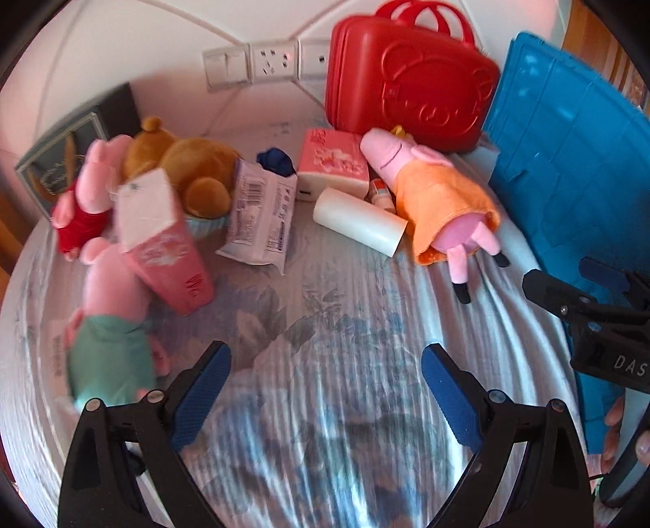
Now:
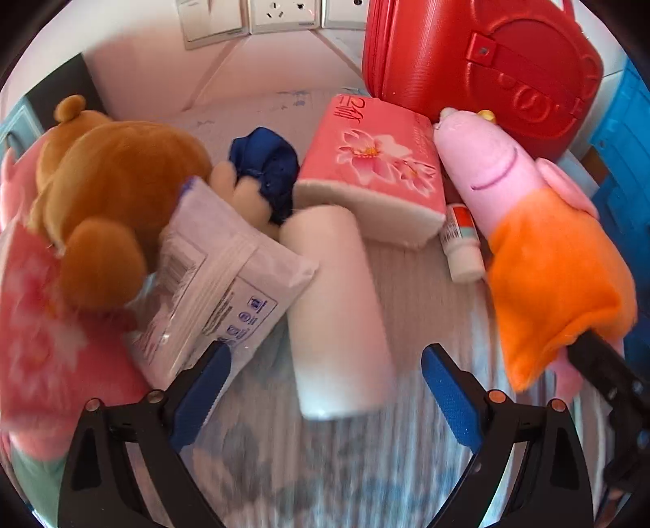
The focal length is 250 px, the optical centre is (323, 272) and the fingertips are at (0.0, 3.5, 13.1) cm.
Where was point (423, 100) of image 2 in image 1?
[358, 125]
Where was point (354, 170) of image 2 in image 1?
[322, 167]
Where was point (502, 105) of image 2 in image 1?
[411, 120]
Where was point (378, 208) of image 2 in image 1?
[335, 182]
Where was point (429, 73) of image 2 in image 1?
[360, 109]
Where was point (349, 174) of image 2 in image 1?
[320, 168]
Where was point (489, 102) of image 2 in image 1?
[400, 120]
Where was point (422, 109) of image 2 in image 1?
[358, 131]
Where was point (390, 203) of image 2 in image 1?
[341, 179]
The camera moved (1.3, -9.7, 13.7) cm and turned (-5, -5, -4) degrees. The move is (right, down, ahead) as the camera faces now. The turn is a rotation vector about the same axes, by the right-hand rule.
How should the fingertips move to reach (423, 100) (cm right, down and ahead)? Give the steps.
Match in image 1: (358, 125)
Lens distortion: too large to triangulate
Estimated depth ≈ 15.5 cm
Right of the camera ≈ 8.0 cm
Down from the camera ≈ -13.9 cm
From the fingertips = (right, down, depth) − fingertips = (8.0, -13.9, 15.5) − (0.0, 3.5, 13.1) = (8.0, -17.4, 2.4) cm
Between the fingers? no
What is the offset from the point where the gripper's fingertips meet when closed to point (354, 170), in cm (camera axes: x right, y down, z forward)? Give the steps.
Match in image 1: (322, 167)
Lens distortion: too large to triangulate
Estimated depth ≈ 13.4 cm
Right of the camera ≈ 1.7 cm
Down from the camera ≈ -5.8 cm
From the fingertips = (right, down, depth) − fingertips = (1.7, -5.8, 13.4) − (0.0, 3.5, 13.1) = (1.7, -9.3, 0.3) cm
Between the fingers? no
